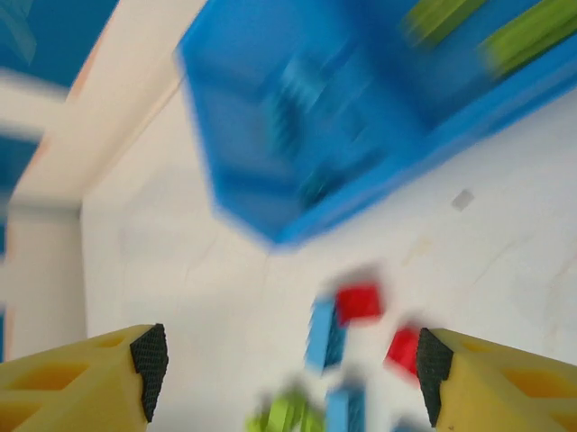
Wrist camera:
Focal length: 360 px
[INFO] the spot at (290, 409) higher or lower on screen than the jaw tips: Lower.
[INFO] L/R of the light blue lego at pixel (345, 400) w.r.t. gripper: Right.
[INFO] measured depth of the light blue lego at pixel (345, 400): 11.6 in.
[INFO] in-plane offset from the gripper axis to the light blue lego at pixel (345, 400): Right by 1.8 in, then down by 7.8 in.
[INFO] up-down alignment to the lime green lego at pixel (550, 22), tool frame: Up by 3.3 in.
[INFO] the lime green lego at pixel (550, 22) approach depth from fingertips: 7.9 in.
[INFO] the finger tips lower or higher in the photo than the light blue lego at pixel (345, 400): Higher.
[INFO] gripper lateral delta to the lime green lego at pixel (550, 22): Right by 6.8 in.
